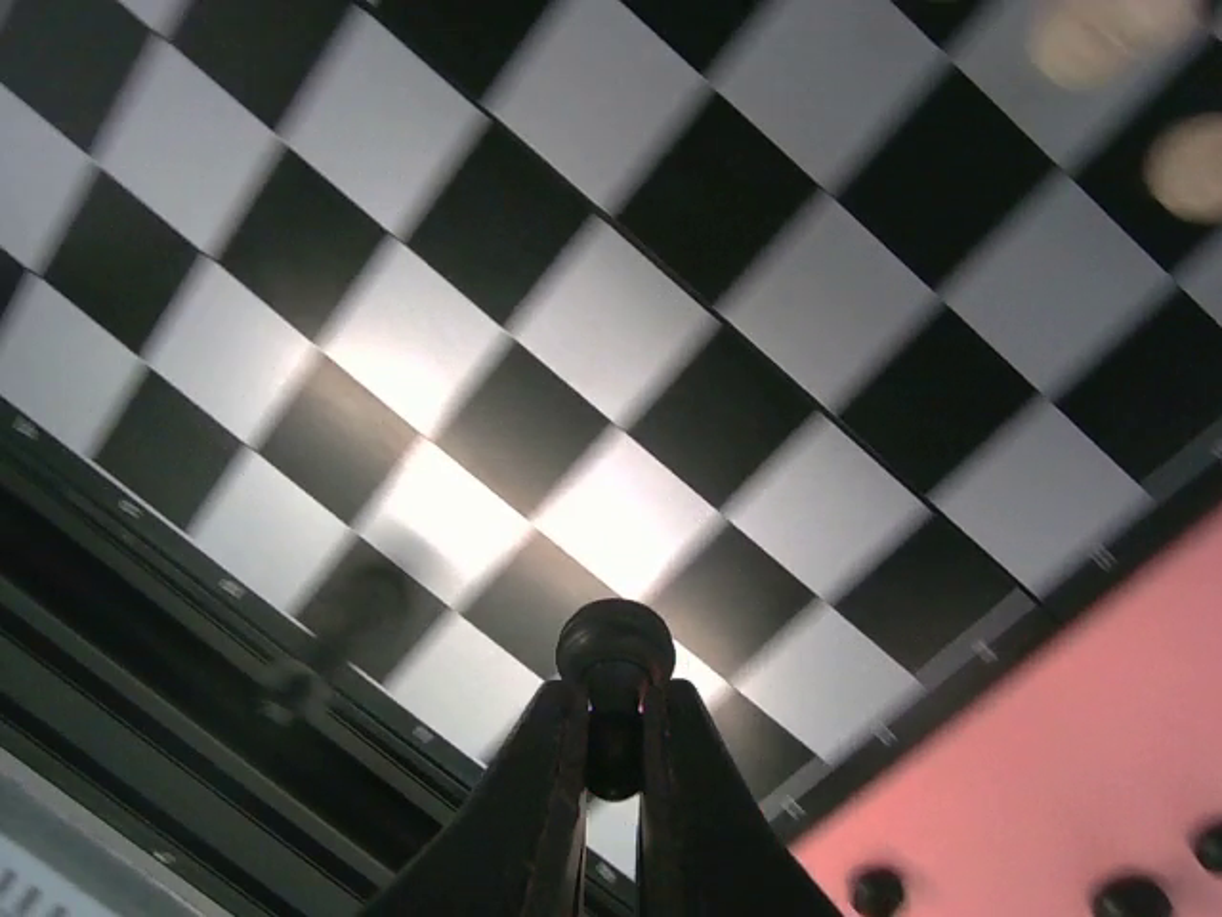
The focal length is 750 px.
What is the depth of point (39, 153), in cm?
16.5
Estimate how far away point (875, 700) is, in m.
0.181
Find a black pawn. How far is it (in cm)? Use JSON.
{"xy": [881, 883], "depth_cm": 20.9}
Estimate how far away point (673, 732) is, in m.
0.073
